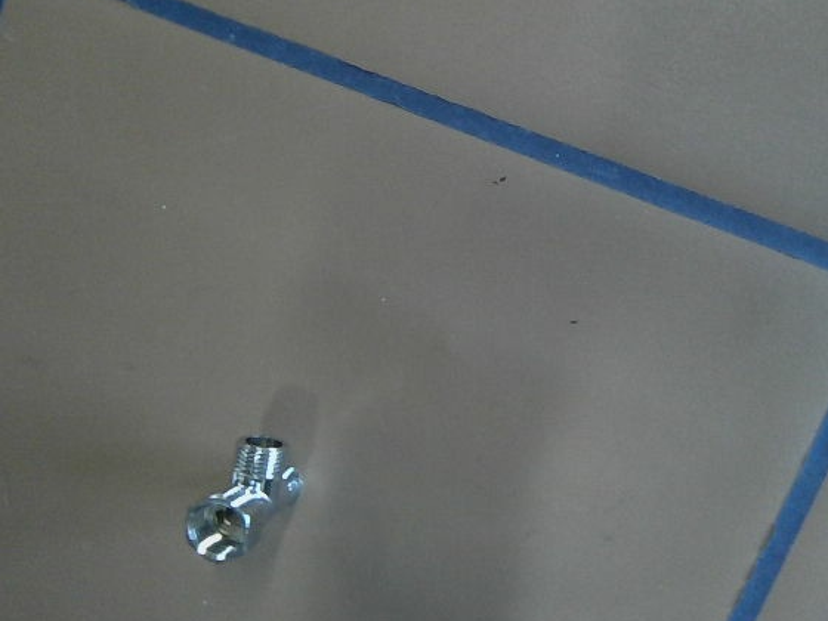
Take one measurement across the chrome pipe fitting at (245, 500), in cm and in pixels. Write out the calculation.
Real span ≈ 4.8 cm
Edges: (202, 555), (285, 450)
Apparent span = √((285 - 202)² + (555 - 450)²) = 134 px
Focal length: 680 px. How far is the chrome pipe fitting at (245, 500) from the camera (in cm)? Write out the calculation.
Depth = focal length × real span / apparent span = 680 × 4.8 / 134 = 24.4 cm
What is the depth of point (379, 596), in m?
0.301
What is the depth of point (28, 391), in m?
0.316
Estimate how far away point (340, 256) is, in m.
0.290
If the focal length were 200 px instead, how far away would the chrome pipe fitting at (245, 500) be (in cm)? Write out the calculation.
Depth = focal length × real span / apparent span = 200 × 4.8 / 134 = 7.2 cm
